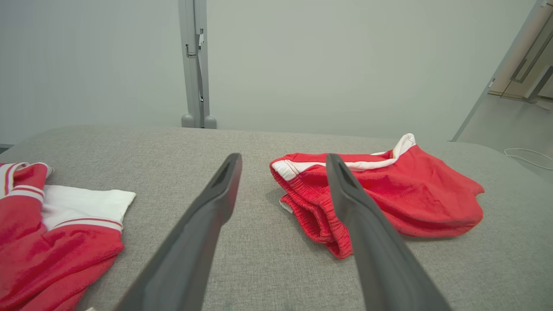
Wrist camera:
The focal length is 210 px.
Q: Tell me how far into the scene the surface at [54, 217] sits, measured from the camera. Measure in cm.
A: 17.9
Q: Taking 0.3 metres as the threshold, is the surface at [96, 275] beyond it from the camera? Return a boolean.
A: False
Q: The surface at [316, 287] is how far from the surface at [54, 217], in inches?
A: 9.5
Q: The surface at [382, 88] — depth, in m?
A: 0.656
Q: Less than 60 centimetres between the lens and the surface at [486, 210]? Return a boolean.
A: True
